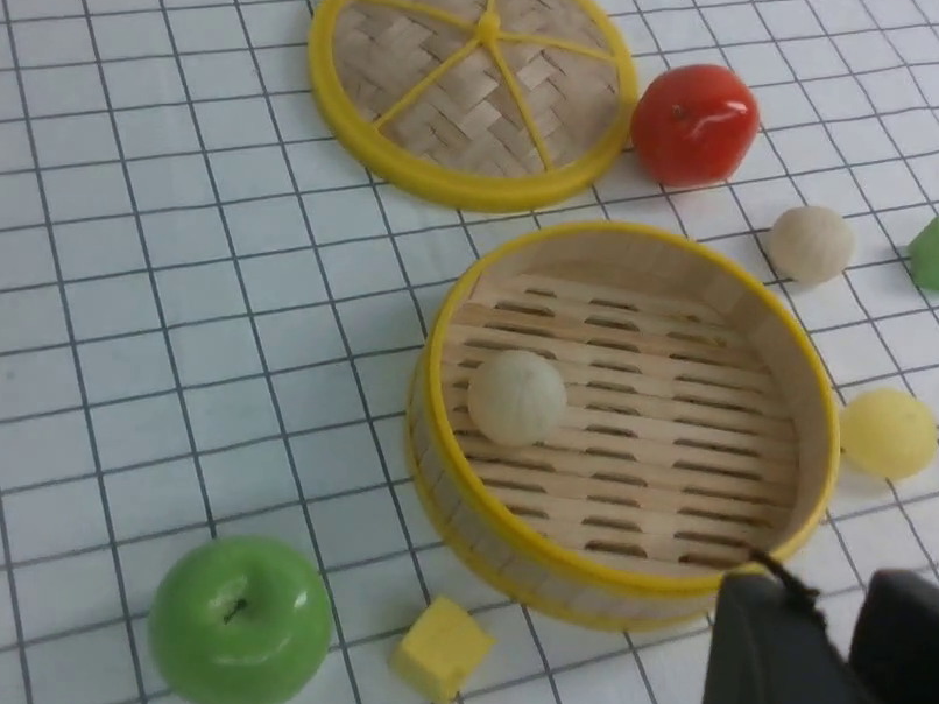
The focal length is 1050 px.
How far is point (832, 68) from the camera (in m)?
0.82
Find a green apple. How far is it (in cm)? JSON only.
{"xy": [241, 611], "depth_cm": 45.3}
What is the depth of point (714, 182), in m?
0.73
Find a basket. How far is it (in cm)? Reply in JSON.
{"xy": [599, 521], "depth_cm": 55.2}
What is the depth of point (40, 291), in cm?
58.8
